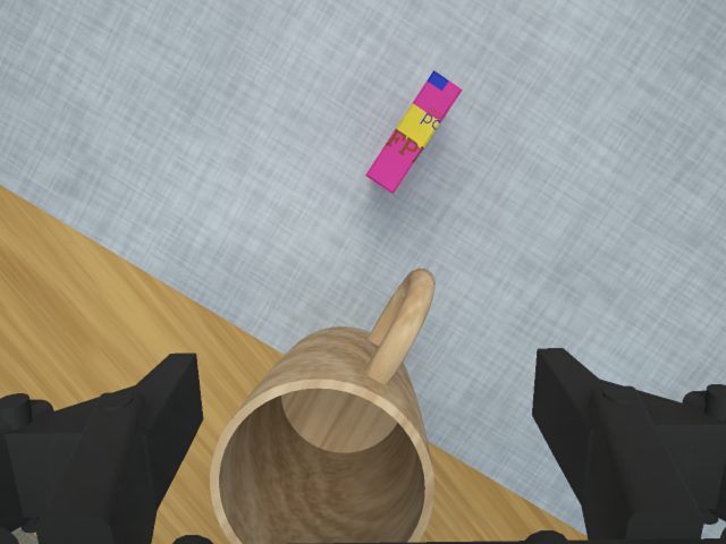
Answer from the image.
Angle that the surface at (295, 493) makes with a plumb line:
3 degrees
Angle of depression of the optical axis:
81 degrees
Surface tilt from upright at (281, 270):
90 degrees
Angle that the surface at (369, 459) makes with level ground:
85 degrees
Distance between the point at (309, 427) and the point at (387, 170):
5.6 inches
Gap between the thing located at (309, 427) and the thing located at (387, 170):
1.2 inches
